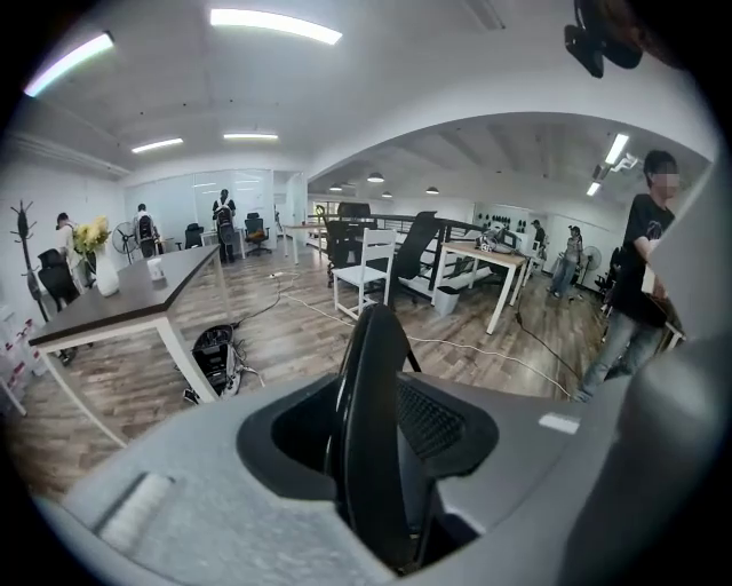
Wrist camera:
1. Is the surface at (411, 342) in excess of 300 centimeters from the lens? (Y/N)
N
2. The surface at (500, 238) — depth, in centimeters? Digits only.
144.1
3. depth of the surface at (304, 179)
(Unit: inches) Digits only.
185.0
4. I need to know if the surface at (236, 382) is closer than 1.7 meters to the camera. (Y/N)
Y
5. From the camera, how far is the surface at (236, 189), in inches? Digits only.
149.1
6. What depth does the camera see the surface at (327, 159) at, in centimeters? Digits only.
371.9
